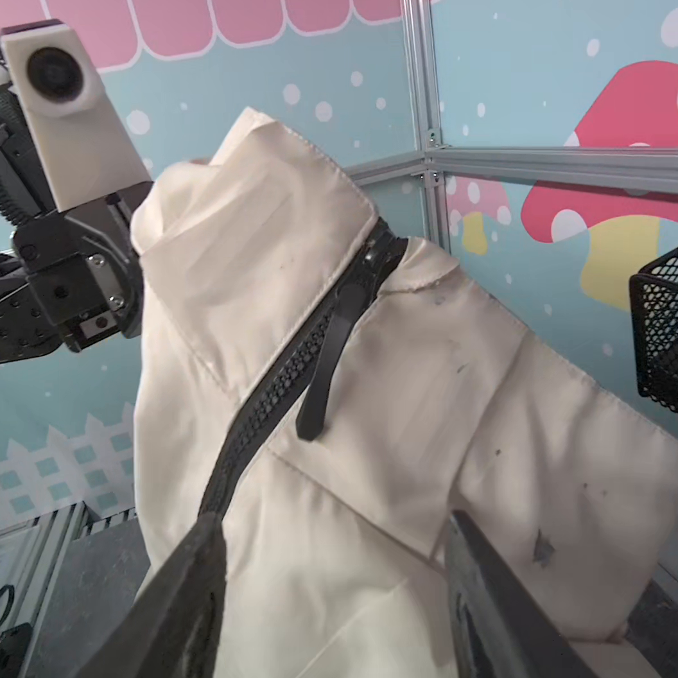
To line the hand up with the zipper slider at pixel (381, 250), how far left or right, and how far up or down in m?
0.014 to the right, 0.036 up
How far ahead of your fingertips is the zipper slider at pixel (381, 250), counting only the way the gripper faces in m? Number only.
0.080
